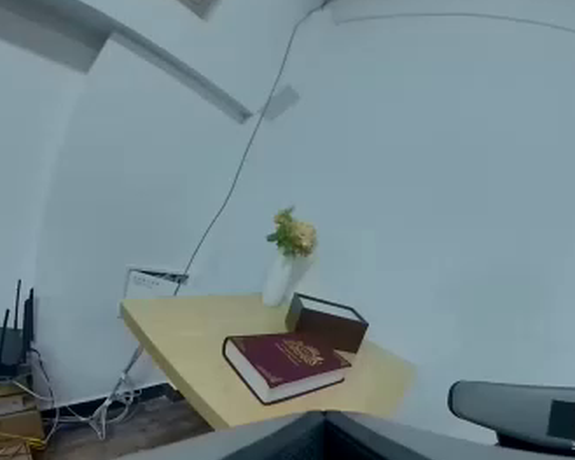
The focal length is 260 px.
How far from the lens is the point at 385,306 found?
2.551ft

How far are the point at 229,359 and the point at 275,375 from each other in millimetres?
110

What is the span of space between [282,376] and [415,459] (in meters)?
0.378

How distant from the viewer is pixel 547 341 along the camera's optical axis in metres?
0.473

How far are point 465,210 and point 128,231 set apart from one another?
1.152 meters

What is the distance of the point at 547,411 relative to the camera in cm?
7.2

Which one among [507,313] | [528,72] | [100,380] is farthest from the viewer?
[100,380]

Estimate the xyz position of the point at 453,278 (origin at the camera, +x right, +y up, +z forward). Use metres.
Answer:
(0.489, -0.130, 0.677)

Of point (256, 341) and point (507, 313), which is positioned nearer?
point (256, 341)

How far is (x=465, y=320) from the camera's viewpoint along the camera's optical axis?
2.052 feet

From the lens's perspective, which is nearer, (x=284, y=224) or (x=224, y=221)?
(x=284, y=224)

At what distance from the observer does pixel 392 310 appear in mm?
761

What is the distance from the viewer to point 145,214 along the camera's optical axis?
3.203ft

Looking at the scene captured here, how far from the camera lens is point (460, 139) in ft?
2.476

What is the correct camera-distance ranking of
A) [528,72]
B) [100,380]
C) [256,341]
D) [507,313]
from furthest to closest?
1. [100,380]
2. [528,72]
3. [507,313]
4. [256,341]

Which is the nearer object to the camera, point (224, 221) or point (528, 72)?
point (528, 72)

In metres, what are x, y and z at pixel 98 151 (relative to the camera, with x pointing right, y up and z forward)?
(-0.615, 0.276, 0.790)

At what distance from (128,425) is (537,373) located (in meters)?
1.509

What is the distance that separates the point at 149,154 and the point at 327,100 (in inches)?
28.94

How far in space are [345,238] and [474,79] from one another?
74.4 cm

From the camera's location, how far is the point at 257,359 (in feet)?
1.364

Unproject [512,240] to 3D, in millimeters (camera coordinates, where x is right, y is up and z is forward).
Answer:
(638, -3, 601)

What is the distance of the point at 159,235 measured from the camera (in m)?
1.039
